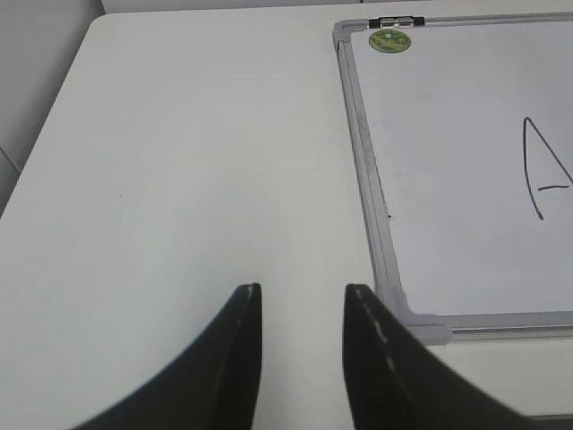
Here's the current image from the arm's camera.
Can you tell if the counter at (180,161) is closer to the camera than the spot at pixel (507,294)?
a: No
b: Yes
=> a
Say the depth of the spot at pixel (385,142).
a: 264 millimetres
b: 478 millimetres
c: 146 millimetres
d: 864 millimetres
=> b
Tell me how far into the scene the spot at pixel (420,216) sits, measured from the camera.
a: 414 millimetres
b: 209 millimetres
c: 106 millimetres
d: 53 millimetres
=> a
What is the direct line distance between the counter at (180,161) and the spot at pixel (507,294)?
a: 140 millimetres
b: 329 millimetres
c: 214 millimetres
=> b
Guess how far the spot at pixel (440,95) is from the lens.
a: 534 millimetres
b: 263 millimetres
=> a
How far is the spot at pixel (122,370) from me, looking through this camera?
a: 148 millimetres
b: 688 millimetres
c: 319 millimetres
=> c
